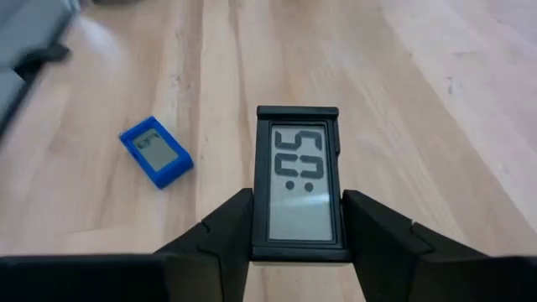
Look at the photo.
Explaining to a person looking back at the camera: is the grey display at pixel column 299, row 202 on their left or right relative to the blue block at pixel column 163, row 158?
(A) right (B) left
=> B
If the image were flipped top-to-bottom, would the blue block at pixel column 163, row 158 lie to the left or right of the grey display?
(A) right (B) left
=> B
If a depth cutoff kept only the closer of the blue block at pixel column 163, row 158 and the grey display, would the blue block at pixel column 163, row 158 be cut out?
(A) yes (B) no
=> A
